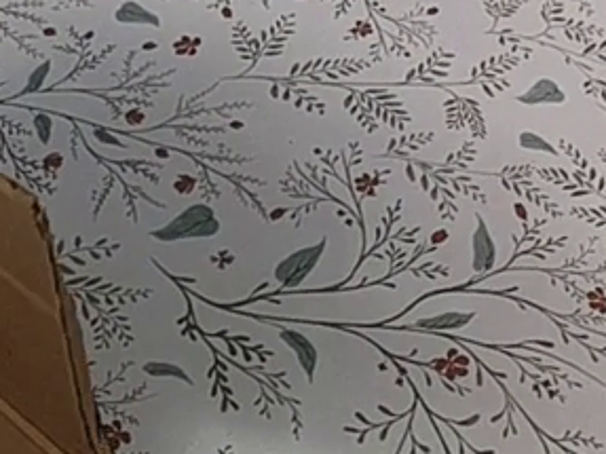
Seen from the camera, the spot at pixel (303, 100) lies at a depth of 41 cm.
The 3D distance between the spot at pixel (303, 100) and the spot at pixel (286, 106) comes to 1 cm.
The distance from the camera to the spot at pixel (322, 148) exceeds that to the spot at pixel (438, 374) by 6 cm.
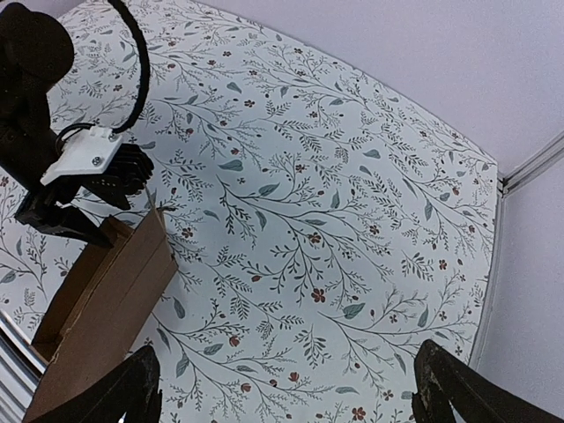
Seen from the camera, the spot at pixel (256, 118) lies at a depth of 46 cm.
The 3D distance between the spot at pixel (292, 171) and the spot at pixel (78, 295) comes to 33 cm.
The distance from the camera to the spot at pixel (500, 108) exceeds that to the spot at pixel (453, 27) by 6 cm.
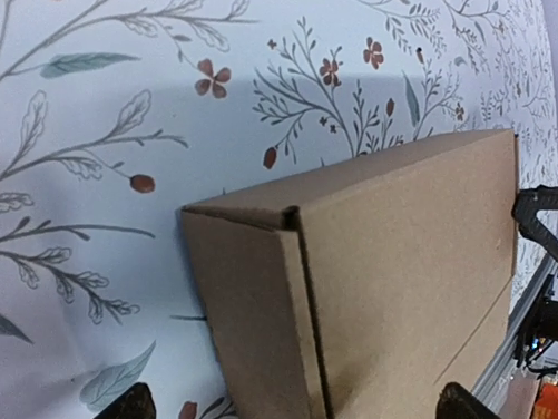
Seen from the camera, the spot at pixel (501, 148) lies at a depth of 17 cm.
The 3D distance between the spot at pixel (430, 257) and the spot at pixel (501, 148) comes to 9 cm.
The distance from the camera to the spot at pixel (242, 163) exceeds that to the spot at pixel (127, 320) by 2 cm.
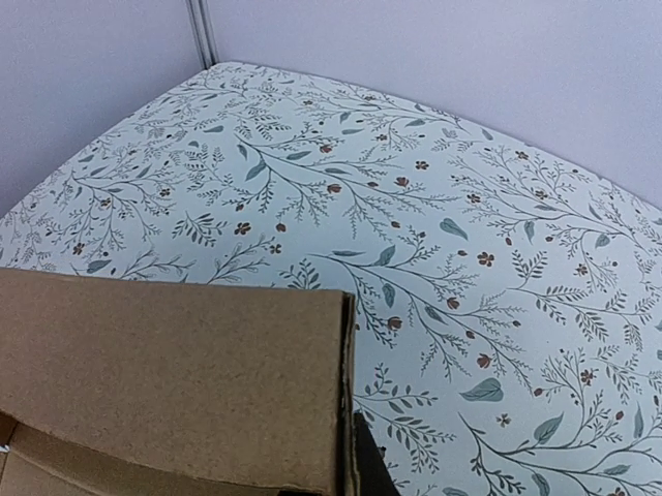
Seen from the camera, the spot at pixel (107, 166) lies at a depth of 44 cm.
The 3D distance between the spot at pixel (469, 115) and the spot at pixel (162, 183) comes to 43 cm.
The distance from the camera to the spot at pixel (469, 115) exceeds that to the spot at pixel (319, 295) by 38 cm.
